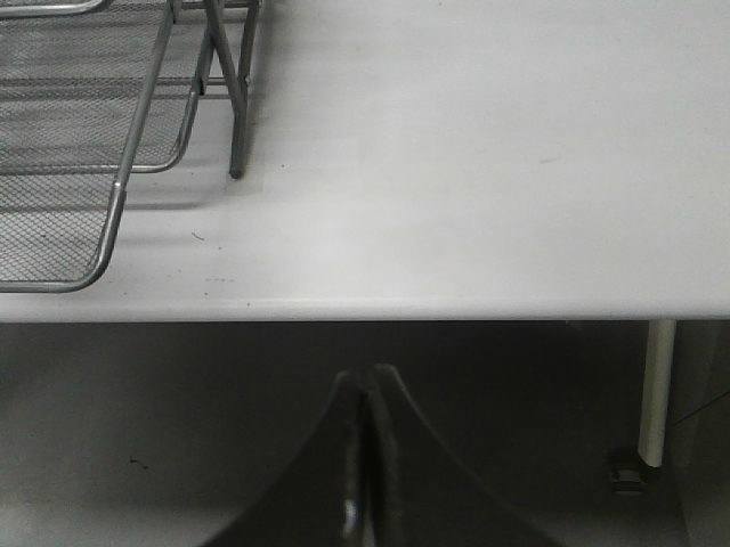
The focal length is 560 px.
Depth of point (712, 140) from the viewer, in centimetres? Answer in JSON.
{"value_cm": 44.2}
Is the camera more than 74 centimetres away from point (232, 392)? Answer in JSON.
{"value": true}
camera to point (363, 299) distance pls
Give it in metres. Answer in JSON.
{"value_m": 0.392}
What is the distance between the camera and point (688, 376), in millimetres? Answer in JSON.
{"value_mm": 772}
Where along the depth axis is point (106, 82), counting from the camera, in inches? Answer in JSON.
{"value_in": 19.7}
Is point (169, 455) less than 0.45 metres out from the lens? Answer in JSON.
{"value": false}
